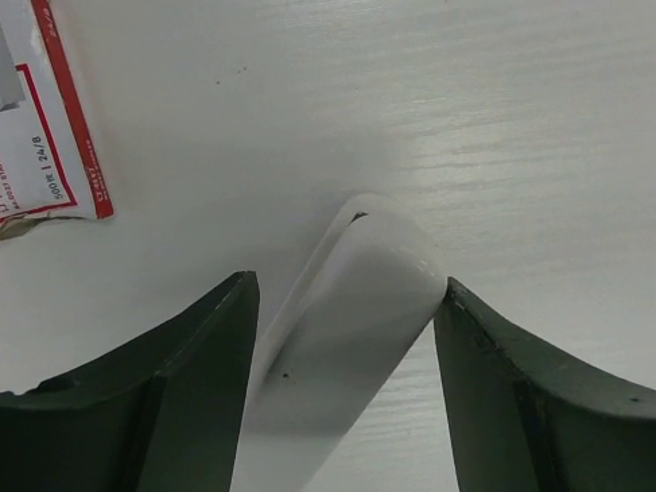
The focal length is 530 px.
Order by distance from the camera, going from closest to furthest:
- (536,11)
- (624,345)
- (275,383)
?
(275,383), (536,11), (624,345)

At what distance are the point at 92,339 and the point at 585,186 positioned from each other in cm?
17.1

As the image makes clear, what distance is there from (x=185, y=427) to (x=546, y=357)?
0.062 metres

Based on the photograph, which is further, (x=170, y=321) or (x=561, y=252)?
(x=561, y=252)

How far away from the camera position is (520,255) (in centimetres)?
17.5

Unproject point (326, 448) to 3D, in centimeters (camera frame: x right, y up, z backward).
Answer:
(0.0, -5.4, -14.3)

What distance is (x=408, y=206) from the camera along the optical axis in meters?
0.170

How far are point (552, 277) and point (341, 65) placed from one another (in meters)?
0.099

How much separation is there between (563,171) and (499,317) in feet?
0.265

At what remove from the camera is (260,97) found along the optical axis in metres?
0.160

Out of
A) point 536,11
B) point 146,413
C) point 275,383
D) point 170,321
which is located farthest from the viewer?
point 536,11

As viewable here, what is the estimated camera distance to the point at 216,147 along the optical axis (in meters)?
0.164

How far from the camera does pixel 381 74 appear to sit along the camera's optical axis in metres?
0.159

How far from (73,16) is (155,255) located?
76mm

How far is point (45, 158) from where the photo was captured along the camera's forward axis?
0.505 ft

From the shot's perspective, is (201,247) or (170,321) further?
(201,247)

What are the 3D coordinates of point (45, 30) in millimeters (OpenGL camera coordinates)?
(-81, 61, -148)

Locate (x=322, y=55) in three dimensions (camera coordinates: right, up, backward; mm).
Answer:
(-2, 58, -158)

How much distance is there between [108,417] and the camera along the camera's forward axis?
0.062m

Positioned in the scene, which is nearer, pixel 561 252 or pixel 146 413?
pixel 146 413

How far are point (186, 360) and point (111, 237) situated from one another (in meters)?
0.095

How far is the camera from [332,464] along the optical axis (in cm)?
19.2

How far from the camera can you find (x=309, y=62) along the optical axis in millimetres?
158
